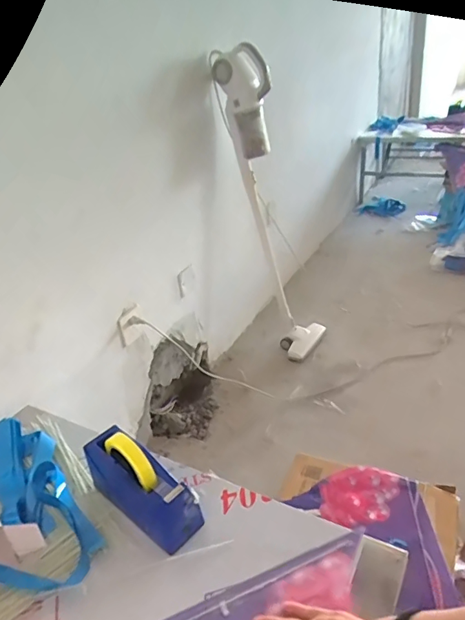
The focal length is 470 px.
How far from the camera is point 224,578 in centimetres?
63.3

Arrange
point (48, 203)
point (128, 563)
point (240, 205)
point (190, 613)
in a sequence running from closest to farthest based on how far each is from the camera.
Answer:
point (190, 613) → point (128, 563) → point (48, 203) → point (240, 205)

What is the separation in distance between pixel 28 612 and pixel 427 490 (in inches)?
32.91

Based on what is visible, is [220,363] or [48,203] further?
[220,363]

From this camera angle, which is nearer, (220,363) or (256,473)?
(256,473)

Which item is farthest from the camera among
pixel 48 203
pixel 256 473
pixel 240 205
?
pixel 240 205

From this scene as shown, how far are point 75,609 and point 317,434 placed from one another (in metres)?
0.902

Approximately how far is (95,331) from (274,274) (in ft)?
2.483

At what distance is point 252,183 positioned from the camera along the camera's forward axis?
1589mm

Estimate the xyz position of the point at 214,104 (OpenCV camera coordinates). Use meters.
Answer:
(-0.056, -0.644, 1.478)

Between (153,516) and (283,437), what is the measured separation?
765mm

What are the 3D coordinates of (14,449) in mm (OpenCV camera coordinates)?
(-400, 257, 863)

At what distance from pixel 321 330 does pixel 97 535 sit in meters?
1.309

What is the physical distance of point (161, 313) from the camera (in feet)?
4.678

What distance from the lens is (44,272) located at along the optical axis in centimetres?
108.8

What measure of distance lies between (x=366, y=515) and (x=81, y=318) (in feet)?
2.642

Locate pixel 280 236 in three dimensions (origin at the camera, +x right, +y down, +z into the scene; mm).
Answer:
(173, -263, 1689)

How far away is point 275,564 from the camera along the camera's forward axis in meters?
0.651

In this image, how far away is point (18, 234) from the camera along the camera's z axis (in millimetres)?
1049

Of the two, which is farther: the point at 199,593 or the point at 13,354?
the point at 13,354

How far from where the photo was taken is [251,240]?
1.686 meters

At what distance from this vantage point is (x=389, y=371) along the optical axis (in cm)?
159.8

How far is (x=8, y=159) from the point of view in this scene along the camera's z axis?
46.09 inches
